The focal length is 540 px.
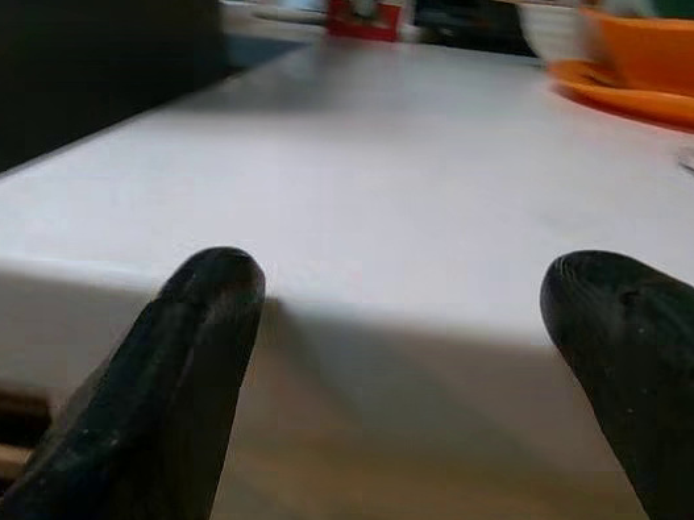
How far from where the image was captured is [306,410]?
0.372ft

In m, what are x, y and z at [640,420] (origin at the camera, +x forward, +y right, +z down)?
(0.072, 0.040, 0.022)

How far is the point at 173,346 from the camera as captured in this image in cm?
6.7

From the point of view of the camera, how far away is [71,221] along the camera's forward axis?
0.436 feet

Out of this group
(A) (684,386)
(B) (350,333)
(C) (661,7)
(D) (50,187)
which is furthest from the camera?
(C) (661,7)

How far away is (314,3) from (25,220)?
75.0 centimetres

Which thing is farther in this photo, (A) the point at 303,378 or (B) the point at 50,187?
(B) the point at 50,187

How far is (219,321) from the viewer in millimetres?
78

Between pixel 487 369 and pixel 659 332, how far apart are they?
37mm

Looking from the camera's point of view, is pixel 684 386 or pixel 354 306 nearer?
pixel 684 386

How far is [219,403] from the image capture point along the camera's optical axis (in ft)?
0.260

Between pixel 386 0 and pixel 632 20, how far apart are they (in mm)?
393

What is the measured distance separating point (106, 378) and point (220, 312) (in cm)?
2.0

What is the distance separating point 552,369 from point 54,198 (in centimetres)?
13.2

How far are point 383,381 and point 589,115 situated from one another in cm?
28.1

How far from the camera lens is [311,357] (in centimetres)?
10.8

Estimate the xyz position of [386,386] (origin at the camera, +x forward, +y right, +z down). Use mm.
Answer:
(107, 8, 25)

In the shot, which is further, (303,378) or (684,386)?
(303,378)

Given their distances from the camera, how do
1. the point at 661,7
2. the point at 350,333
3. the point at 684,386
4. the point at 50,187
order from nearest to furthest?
the point at 684,386, the point at 350,333, the point at 50,187, the point at 661,7

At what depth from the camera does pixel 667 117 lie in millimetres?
314

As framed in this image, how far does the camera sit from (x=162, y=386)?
0.205 ft

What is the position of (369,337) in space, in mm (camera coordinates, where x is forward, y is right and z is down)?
(105, 4, 15)

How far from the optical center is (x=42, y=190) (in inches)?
5.93
